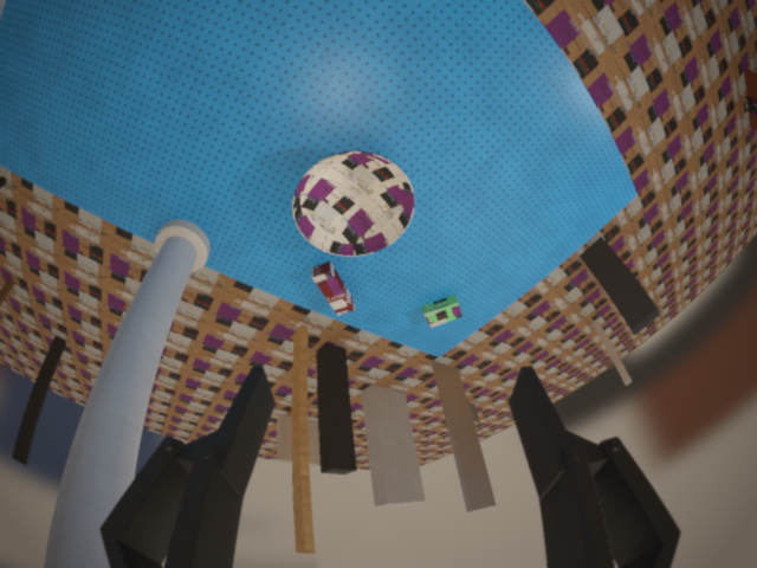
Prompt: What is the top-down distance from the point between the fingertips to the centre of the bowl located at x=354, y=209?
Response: roughly 3.7 inches

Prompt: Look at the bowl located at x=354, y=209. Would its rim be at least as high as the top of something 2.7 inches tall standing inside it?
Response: nope

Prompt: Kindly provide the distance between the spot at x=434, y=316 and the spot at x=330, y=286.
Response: roughly 8.4 inches

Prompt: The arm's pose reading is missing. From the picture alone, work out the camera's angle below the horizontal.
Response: roughly 45°

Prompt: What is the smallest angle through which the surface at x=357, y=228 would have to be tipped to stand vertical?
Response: roughly 52°

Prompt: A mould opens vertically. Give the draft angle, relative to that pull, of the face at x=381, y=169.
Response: roughly 51°

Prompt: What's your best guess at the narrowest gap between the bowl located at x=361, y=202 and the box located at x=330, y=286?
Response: roughly 2.1 inches

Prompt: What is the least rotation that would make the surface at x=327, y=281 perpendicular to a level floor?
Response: roughly 89°

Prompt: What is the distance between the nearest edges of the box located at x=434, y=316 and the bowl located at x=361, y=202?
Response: roughly 8.0 inches

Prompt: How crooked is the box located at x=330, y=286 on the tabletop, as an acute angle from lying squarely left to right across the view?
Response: roughly 72°

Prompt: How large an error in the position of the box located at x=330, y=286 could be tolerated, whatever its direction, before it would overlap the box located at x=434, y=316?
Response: roughly 5.1 inches

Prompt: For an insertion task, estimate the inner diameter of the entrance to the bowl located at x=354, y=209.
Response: roughly 5.8 inches

